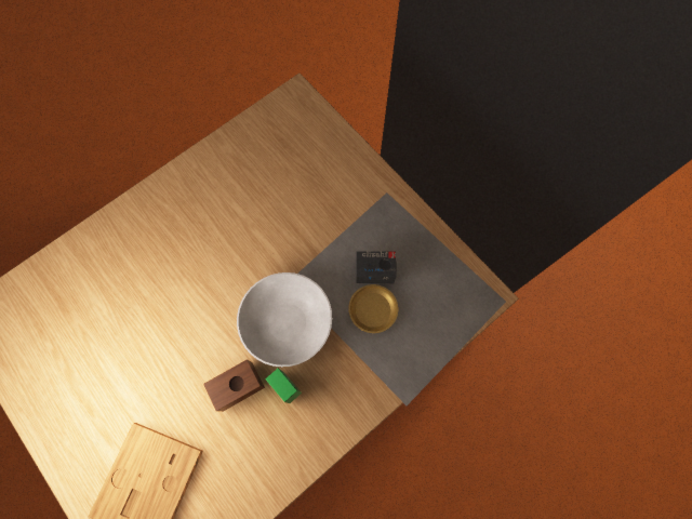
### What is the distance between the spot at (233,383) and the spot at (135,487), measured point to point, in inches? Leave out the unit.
9.5

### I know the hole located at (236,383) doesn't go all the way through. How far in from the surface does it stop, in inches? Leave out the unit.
0.6

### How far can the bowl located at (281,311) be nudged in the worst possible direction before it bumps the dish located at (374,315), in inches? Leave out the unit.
1.7

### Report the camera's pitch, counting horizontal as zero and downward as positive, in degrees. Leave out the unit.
72

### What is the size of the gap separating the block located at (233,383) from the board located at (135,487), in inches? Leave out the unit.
2.9

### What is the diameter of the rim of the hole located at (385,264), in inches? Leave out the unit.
1.0

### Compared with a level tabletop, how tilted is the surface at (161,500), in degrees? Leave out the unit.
0

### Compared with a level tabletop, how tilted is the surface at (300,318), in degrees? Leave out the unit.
0

